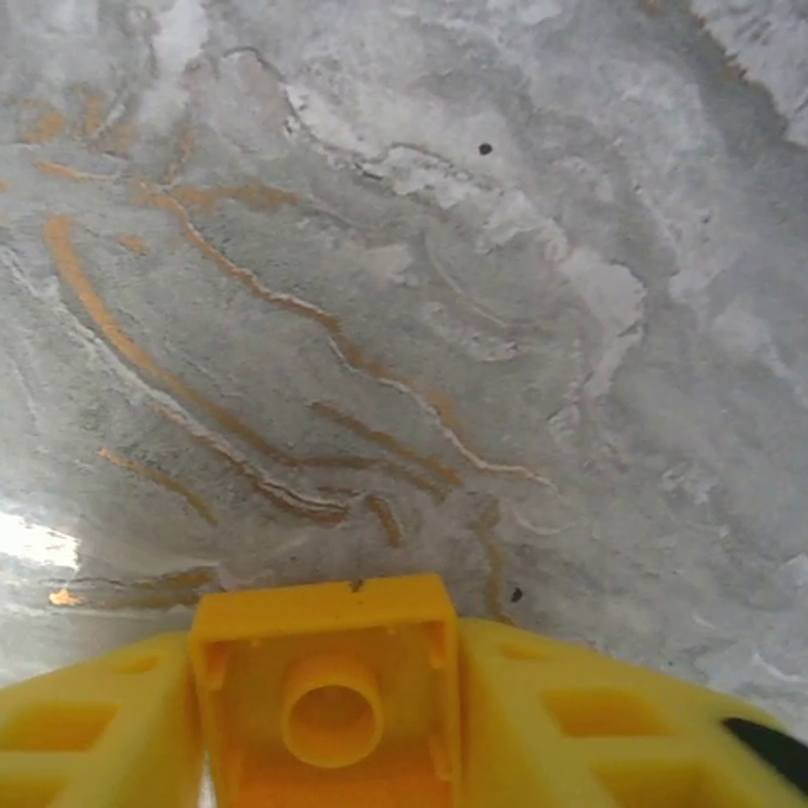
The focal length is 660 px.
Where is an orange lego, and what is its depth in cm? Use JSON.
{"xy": [327, 689], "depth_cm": 8.2}
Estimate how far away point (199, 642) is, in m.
0.079
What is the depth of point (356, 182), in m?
0.080
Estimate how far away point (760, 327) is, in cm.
8.5
